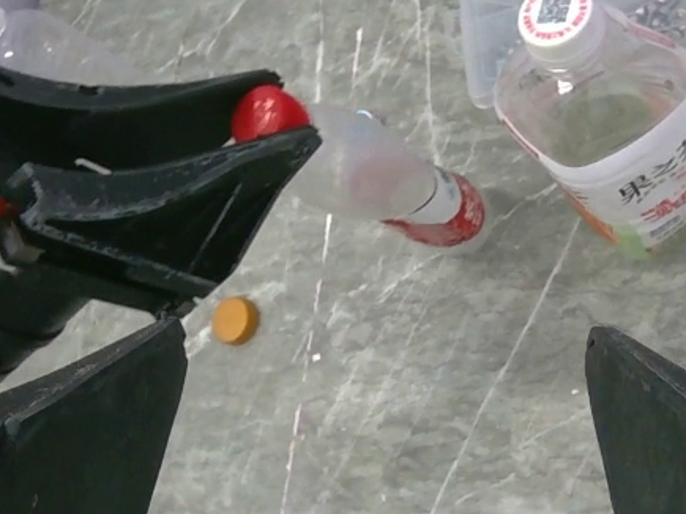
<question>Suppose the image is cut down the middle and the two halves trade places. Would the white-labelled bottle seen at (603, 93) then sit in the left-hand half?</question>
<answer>Yes.</answer>
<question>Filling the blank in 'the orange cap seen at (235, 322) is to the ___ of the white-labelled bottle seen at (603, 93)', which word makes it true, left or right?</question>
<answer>Left.</answer>
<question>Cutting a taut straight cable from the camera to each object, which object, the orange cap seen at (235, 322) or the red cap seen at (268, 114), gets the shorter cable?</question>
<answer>The red cap.</answer>
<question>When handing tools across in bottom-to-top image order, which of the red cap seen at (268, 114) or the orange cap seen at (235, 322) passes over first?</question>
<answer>The orange cap.</answer>
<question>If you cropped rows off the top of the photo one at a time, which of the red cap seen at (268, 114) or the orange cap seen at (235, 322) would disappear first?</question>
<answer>The red cap.</answer>
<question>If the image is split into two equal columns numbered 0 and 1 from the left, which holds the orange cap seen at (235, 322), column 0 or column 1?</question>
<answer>Column 0.</answer>
